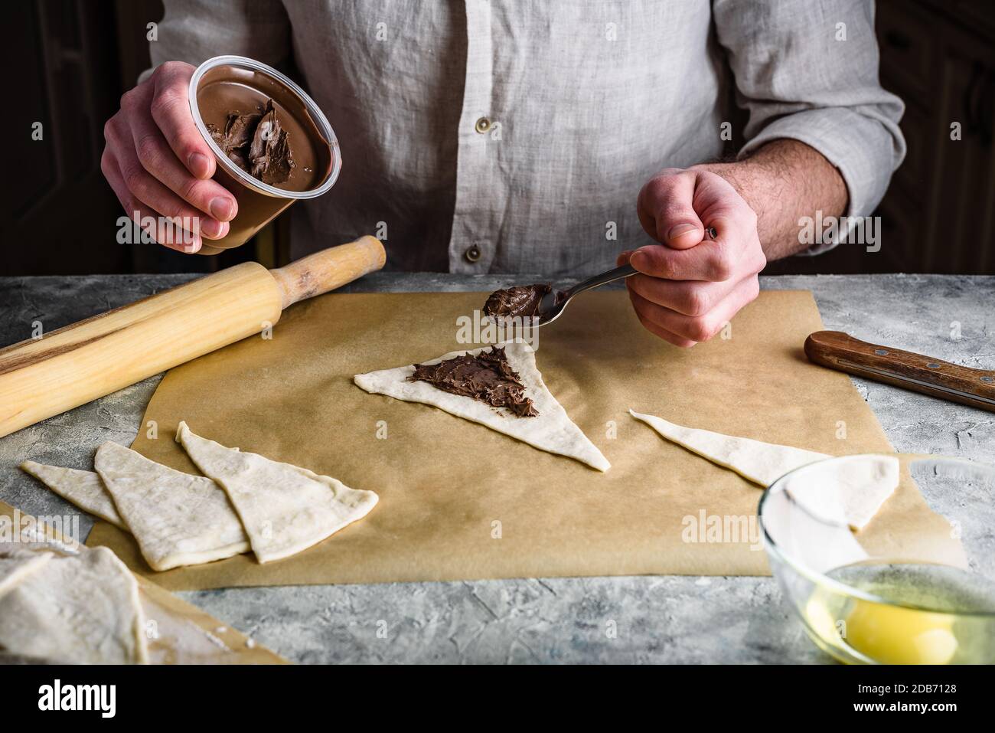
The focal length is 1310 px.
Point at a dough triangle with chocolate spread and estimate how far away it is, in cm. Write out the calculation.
Position in the image: (490, 397)
Opposite edges: (357, 374), (610, 464)
Apparent span = sqrt((610 - 357)^2 + (464 - 374)^2) = 269 px
Actual span: about 14.7 cm
Depth = focal length * actual span / apparent span = 1310 * 14.7 / 269 = 71.6 cm
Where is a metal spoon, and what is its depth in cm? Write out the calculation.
Position in the image: (604, 278)
Opposite edges: (536, 314), (713, 228)
Apparent span = sqrt((713 - 536)^2 + (314 - 228)^2) = 197 px
Actual span: about 11.6 cm
Depth = focal length * actual span / apparent span = 1310 * 11.6 / 197 = 77.1 cm
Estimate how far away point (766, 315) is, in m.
0.797
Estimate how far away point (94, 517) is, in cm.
62.3
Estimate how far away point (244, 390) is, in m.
0.729
